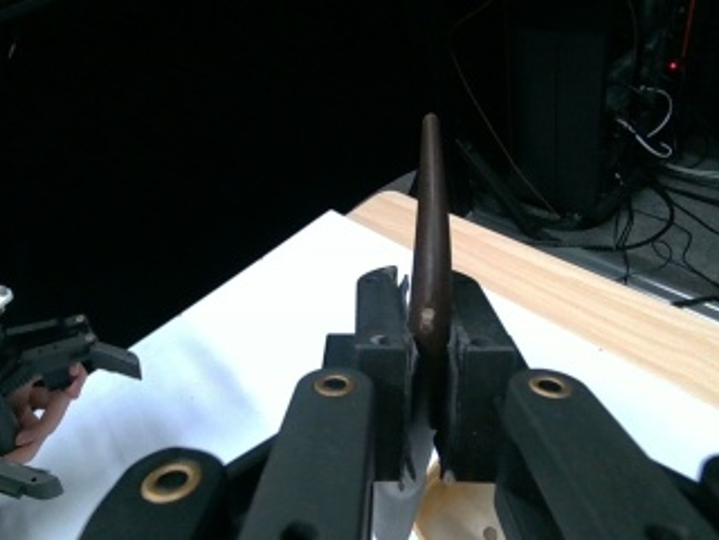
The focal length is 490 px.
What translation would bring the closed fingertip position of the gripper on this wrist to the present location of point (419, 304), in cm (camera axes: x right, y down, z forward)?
(0.1, 0.0, -2.7)

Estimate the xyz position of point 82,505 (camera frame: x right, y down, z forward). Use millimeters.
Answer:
(-249, 211, 438)

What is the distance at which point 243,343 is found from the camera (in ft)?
1.762

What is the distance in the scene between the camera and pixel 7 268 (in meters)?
0.947

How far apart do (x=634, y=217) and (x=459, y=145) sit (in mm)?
583

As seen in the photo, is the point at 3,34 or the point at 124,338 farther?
the point at 124,338

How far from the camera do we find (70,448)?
48.9 centimetres

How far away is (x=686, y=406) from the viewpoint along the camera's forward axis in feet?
1.193

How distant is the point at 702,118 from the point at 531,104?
671 mm

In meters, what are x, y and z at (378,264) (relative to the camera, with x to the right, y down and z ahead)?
(0.023, -0.007, 0.576)

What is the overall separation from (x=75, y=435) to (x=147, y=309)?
2.267ft

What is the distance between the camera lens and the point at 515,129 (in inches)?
56.16

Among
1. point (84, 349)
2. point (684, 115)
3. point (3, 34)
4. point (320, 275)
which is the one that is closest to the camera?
point (84, 349)

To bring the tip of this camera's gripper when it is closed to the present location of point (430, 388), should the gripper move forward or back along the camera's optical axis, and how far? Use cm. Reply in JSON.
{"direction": "back", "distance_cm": 2.8}

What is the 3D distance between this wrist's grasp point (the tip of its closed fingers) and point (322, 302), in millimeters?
443

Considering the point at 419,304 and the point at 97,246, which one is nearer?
the point at 419,304

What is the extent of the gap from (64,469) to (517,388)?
0.539 metres

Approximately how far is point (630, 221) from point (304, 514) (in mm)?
1668

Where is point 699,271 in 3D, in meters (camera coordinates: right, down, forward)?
(0.907, 0.003, 1.285)

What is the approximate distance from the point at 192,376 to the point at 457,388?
49.3cm

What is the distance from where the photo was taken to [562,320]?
0.477 metres

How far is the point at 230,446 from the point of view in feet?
1.453

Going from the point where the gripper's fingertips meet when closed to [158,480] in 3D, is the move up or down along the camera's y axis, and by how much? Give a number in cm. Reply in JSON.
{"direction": "down", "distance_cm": 1.7}

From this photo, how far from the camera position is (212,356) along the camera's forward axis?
0.534 m

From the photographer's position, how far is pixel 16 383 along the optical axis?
0.353 metres

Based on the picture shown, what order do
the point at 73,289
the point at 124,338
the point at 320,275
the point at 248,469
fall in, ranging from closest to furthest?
1. the point at 248,469
2. the point at 320,275
3. the point at 73,289
4. the point at 124,338

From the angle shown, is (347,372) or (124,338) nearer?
(347,372)
